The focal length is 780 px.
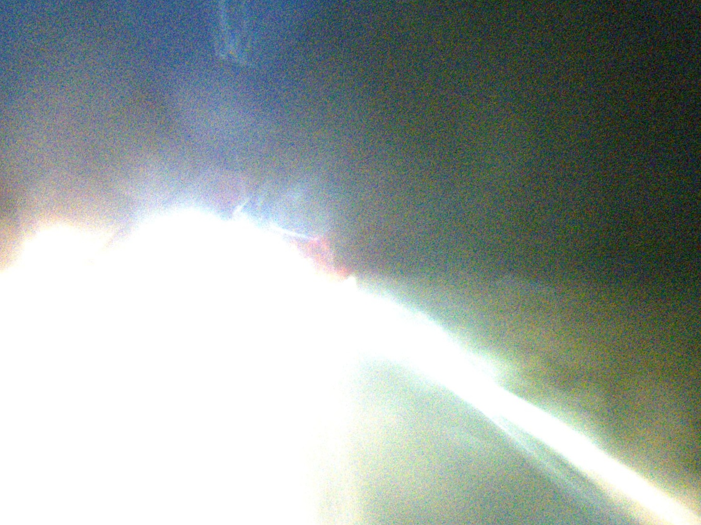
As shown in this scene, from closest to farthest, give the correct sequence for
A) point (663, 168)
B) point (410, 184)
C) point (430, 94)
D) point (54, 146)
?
point (663, 168) < point (430, 94) < point (54, 146) < point (410, 184)

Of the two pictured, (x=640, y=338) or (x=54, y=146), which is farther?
(x=54, y=146)

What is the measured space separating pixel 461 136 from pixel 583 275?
8.56 meters

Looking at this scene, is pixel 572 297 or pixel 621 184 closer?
pixel 621 184

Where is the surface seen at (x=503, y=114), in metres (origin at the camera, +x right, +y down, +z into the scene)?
(4.64, -4.30, 23.80)

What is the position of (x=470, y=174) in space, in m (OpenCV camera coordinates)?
(4.58, -3.20, 29.85)

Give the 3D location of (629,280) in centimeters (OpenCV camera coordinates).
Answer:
(609, 37, 1723)

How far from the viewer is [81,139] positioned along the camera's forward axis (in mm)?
41335

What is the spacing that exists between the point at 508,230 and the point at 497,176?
103 inches

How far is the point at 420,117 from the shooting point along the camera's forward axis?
2799 centimetres

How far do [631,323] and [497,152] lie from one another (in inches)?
611

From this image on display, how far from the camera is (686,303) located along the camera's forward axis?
48.6 feet

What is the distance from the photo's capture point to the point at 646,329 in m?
14.4

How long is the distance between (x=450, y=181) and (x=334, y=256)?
10125mm

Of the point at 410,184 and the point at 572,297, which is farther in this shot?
the point at 410,184

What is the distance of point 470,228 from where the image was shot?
31.5m

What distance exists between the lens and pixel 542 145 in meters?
22.8

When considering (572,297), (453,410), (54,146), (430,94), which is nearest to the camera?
(453,410)

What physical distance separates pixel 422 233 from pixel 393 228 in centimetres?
479

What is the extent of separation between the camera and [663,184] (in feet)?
54.4

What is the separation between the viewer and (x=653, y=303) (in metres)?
16.9

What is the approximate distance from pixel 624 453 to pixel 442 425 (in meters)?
2.11

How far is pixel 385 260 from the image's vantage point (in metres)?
50.4
